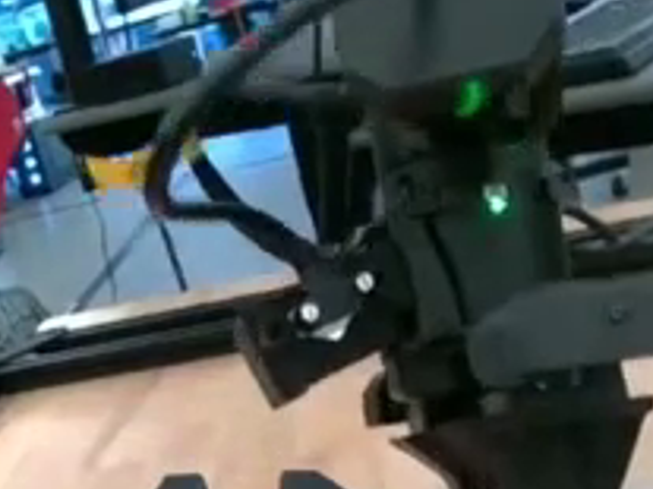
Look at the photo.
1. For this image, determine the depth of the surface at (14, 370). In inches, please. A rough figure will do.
31
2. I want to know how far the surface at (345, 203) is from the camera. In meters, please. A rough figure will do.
1.17
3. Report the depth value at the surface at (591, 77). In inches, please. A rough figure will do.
40
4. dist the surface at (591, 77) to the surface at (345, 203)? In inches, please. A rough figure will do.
12
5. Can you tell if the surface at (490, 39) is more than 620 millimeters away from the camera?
no
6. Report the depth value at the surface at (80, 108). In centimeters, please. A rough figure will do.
128
